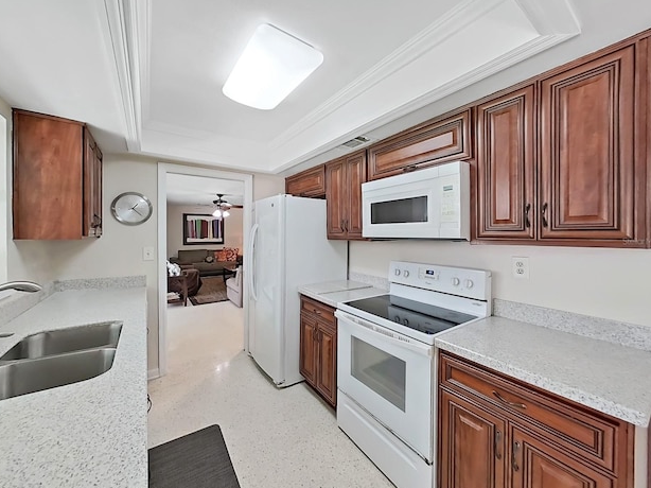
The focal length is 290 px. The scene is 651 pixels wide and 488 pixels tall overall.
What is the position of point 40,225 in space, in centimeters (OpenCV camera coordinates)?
(-172, -11, 174)

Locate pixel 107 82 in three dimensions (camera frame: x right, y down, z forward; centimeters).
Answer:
(-103, -76, 135)

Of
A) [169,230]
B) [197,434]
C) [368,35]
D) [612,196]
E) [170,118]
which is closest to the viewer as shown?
[612,196]

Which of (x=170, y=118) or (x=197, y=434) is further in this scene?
(x=170, y=118)

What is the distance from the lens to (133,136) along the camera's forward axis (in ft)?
6.70

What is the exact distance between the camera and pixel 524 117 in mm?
1366

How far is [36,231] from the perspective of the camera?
173 centimetres

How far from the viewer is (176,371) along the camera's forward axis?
2.86 m

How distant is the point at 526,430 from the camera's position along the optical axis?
110 cm

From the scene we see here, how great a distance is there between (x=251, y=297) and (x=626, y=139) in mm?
2932

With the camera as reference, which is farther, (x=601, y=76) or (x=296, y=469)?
(x=296, y=469)

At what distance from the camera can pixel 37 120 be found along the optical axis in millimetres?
1702

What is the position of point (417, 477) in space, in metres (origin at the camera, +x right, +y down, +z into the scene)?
(0.46, 1.17, 1.47)

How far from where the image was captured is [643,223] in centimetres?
106

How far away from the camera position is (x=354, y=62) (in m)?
1.68

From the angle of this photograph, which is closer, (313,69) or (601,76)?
(601,76)

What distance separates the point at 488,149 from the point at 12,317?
2.72m

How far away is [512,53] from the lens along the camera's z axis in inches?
47.8

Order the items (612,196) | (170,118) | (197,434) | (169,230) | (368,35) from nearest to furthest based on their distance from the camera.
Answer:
1. (612,196)
2. (368,35)
3. (197,434)
4. (170,118)
5. (169,230)

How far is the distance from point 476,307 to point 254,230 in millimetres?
2059

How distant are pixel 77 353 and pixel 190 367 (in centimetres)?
189

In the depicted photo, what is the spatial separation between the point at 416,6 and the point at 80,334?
7.57 feet

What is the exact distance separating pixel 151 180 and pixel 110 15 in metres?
2.00
